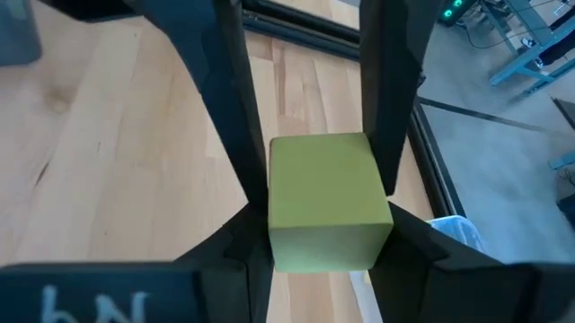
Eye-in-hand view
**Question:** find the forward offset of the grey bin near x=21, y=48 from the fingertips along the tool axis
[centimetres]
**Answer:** 22

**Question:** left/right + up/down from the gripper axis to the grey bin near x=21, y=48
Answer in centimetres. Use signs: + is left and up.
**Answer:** [28, 6]

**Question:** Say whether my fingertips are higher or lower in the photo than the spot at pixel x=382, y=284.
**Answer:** higher

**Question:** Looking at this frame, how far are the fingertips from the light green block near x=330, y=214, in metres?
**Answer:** 0.04

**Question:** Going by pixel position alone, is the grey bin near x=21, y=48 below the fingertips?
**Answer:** no

